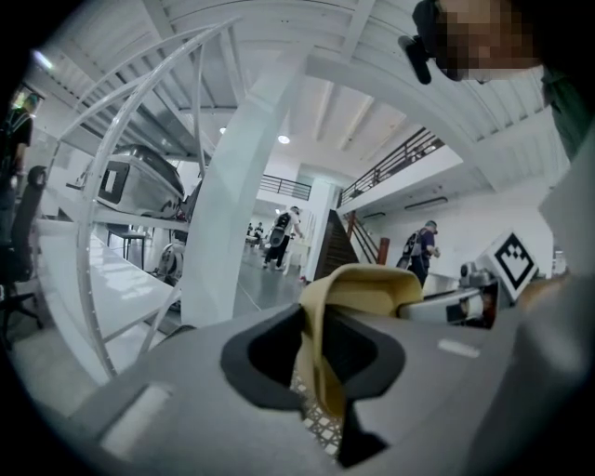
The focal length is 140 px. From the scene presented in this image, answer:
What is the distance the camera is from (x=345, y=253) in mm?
3647

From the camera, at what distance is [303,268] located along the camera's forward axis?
9.234 feet

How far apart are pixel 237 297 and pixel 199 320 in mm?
936

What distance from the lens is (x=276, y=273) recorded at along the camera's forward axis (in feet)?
9.176

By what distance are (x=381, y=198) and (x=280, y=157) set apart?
490.2 cm

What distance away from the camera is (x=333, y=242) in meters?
3.950

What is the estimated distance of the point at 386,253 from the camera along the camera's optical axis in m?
2.734

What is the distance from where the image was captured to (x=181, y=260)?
1242 mm

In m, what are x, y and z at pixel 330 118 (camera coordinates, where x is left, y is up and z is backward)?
(-1.057, 4.623, -4.503)

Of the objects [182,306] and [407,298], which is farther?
[182,306]

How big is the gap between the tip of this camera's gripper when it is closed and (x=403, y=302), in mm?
138

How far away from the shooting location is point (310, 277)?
2.514 m

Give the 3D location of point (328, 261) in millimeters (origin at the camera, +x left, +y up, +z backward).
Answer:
(-577, -578, -3151)

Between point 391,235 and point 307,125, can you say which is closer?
point 391,235

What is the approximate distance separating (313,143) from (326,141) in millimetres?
623

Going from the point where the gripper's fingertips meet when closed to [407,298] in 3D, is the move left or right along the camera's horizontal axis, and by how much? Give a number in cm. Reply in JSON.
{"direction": "right", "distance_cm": 13.1}

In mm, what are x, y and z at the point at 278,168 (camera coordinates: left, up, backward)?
(1133, 3082, -5971)

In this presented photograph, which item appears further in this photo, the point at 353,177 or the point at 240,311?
the point at 353,177

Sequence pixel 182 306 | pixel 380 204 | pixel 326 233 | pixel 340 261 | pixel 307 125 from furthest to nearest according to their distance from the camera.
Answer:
pixel 307 125 → pixel 380 204 → pixel 340 261 → pixel 326 233 → pixel 182 306

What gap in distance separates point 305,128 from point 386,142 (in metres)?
3.437

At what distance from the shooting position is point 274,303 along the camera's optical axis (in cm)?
150.3

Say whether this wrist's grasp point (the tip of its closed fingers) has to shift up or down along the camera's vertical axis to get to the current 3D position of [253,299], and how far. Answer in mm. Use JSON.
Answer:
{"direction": "down", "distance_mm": 664}

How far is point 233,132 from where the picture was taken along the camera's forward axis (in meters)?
0.575

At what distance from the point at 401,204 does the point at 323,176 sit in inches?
170.94

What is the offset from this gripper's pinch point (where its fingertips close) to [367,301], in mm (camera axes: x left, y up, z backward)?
(-64, -20, -31)

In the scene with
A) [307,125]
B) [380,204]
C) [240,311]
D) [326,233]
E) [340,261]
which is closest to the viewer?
[240,311]

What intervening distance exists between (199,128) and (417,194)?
13.562 ft
